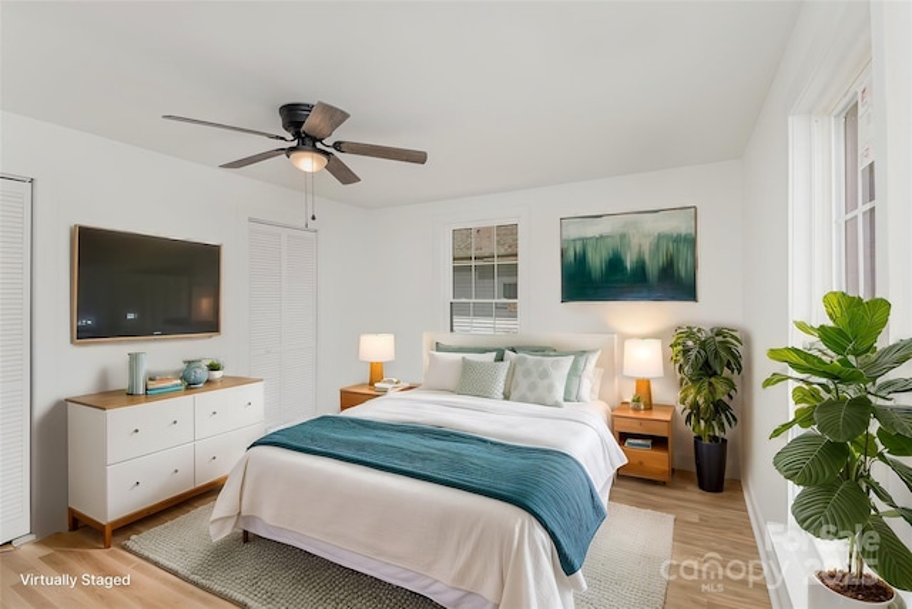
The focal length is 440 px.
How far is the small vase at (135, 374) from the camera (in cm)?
298.9
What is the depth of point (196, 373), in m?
3.27
